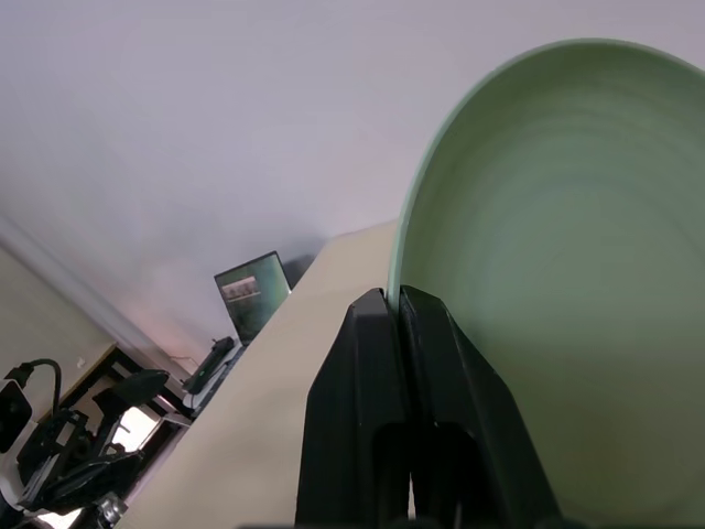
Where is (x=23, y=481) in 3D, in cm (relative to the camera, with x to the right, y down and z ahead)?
(-23.9, 16.0, 31.8)

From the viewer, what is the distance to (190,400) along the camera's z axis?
3.636 ft

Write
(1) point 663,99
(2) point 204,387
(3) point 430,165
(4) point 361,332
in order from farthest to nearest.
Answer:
1. (2) point 204,387
2. (1) point 663,99
3. (3) point 430,165
4. (4) point 361,332

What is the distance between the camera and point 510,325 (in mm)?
123

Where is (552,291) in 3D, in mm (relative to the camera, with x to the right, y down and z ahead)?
(62, 8, 130)

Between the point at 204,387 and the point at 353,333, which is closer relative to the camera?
the point at 353,333

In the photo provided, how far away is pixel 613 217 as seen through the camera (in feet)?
0.47

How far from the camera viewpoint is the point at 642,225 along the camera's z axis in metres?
0.15

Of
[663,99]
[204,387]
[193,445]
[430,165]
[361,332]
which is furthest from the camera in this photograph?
[204,387]

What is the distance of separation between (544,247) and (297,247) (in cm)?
86.9

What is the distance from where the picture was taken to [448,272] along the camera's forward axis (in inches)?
4.72

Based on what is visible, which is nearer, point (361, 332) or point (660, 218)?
point (361, 332)

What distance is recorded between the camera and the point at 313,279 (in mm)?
838

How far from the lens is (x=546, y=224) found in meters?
0.14

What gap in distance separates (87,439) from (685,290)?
1.344ft

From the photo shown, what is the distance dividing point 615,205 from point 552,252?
3.4 cm

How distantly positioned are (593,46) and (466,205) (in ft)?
0.20

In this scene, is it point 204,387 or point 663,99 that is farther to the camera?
point 204,387

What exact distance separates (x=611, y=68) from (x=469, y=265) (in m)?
0.08

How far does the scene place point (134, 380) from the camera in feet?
1.25

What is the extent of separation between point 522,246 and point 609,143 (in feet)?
0.16

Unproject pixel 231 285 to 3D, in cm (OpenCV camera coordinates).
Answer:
(-29.1, 5.5, 109.4)

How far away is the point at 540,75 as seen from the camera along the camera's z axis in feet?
0.41
